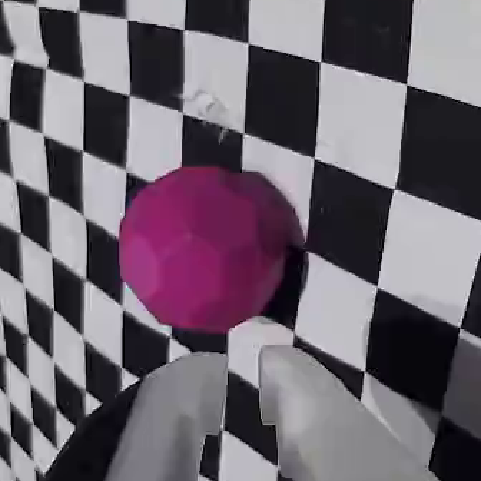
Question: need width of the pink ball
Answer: I'd say 39 millimeters.

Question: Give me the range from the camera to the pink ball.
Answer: It's 145 millimeters away.

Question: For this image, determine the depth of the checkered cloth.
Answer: Close to 131 millimeters.

